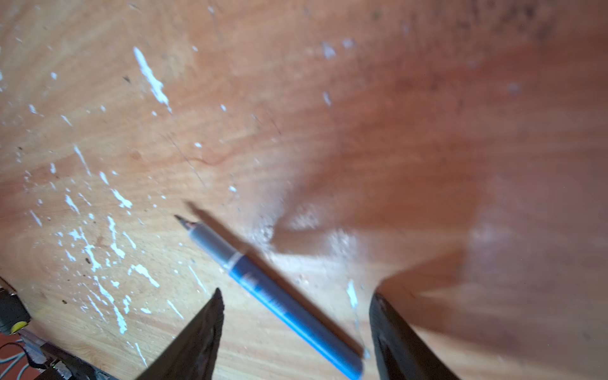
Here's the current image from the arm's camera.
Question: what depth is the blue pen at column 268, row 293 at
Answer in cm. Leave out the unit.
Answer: 11

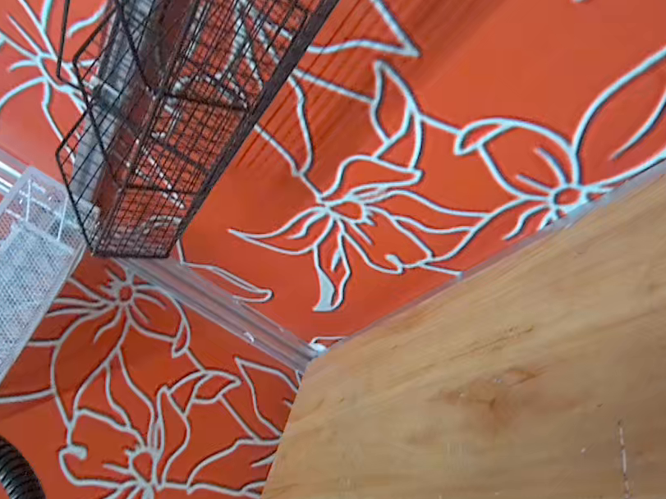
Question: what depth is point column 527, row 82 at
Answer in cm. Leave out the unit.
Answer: 45

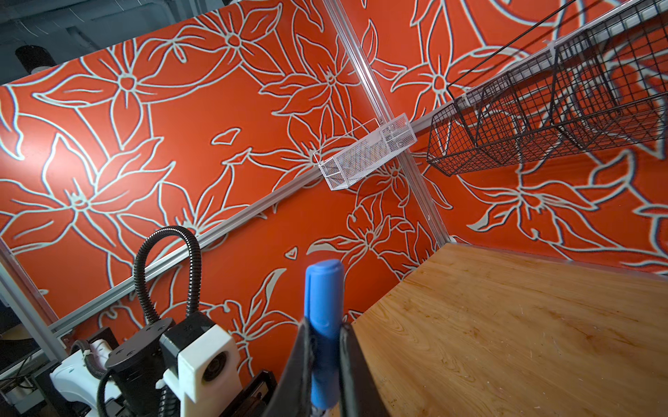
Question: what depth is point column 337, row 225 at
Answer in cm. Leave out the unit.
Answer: 75

